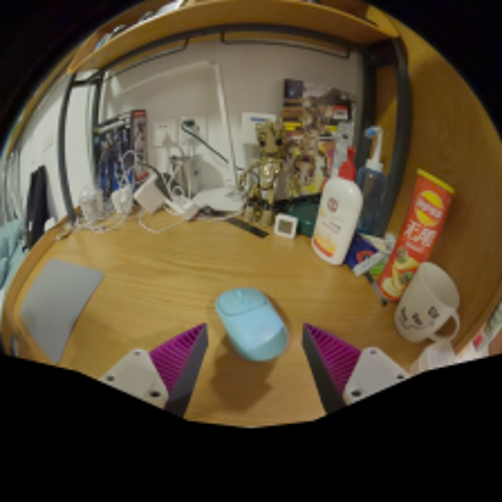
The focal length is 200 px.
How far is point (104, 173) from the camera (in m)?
0.47
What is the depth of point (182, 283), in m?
0.28
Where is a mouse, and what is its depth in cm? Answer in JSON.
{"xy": [254, 328], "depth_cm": 19.4}
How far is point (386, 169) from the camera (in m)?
0.33
